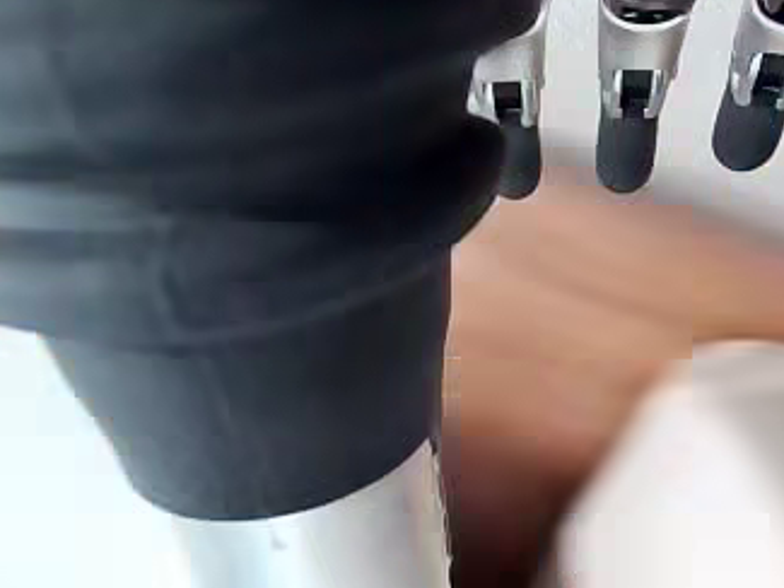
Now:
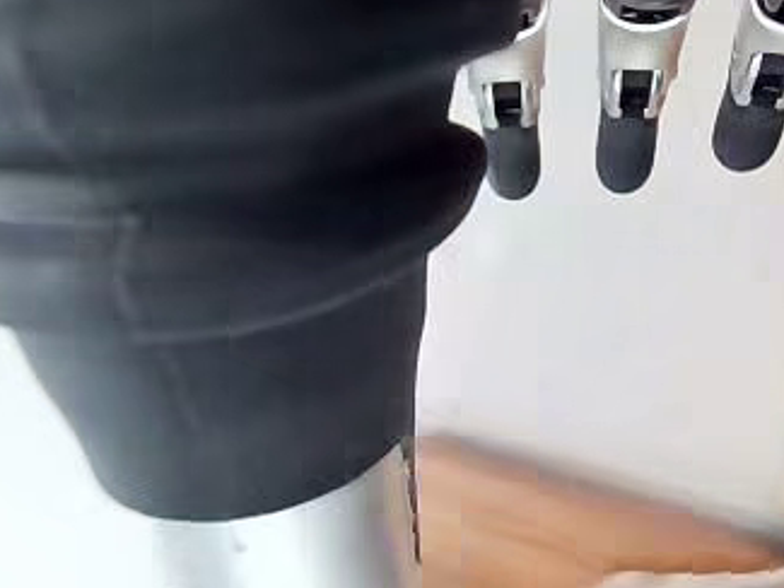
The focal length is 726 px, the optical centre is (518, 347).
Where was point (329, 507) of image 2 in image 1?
on the gripper
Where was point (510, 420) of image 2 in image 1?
hidden
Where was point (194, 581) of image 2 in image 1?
on the gripper
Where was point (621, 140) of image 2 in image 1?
on the gripper
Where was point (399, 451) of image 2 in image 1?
on the gripper
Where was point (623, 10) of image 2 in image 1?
on the gripper
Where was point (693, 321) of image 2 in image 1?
out of view
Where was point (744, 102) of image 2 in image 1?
on the gripper
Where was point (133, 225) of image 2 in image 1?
on the gripper
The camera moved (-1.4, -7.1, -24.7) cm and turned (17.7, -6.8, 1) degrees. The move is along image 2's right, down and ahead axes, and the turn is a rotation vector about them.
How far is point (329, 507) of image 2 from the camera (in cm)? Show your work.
Same point in image 1: it moves with the camera, so can't triangulate
Depth by eye ≈ 7.1 cm
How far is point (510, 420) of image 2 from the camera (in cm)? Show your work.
Same point in image 1: hidden, so can't triangulate
Depth by eye ≈ 66.4 cm
